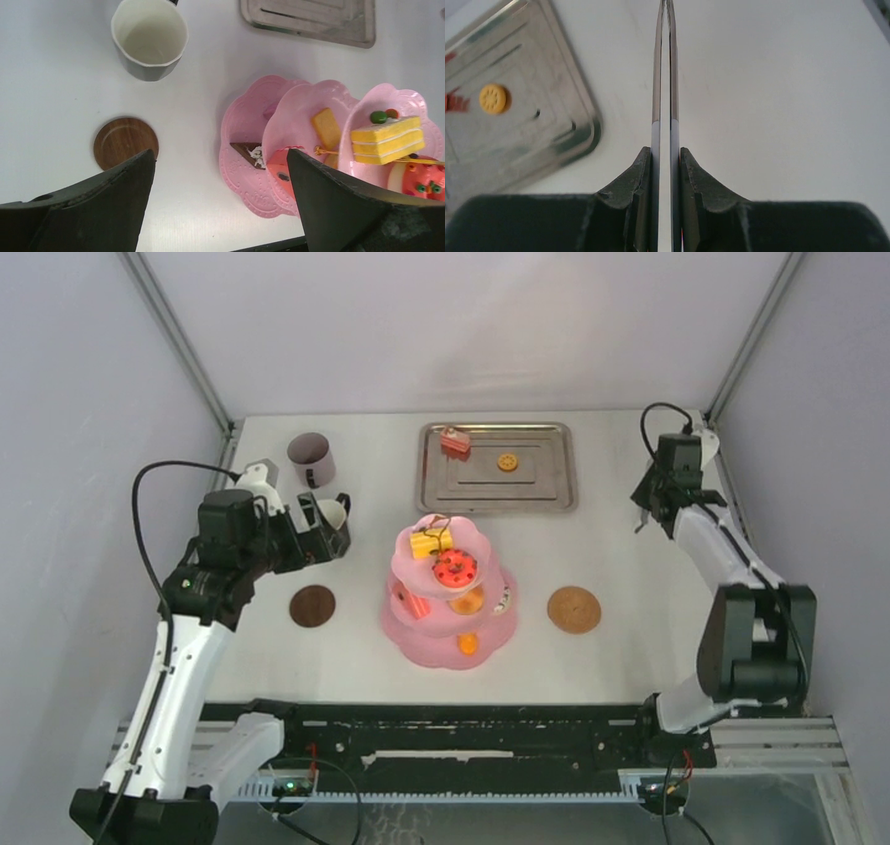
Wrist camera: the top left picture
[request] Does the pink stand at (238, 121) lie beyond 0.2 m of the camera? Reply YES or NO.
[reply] YES.
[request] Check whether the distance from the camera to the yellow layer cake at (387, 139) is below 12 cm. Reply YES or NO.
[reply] NO.
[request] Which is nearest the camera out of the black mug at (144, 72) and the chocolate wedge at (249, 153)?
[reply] The black mug.
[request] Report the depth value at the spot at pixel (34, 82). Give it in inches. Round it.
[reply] About 12 in.
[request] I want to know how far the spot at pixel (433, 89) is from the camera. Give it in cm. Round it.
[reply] About 61 cm.
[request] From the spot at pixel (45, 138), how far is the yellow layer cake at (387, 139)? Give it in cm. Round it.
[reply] About 40 cm.
